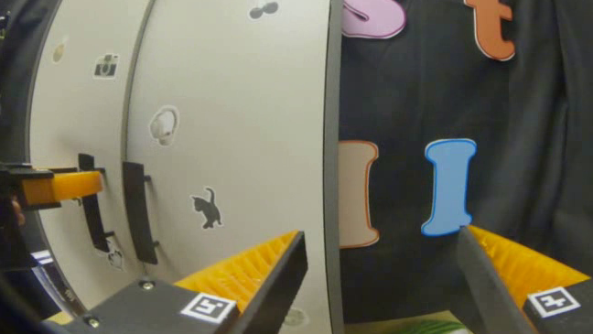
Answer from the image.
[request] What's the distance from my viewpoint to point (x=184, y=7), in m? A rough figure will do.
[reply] Somewhere near 0.32 m.
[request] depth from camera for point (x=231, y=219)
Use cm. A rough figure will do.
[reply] 34 cm, roughly.
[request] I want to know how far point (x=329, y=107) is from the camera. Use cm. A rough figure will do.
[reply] Looks like 31 cm.
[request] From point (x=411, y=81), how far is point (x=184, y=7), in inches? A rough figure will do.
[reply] Approximately 22 in.
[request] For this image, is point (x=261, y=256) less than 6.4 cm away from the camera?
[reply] Nope
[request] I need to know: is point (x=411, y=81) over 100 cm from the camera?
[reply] Nope
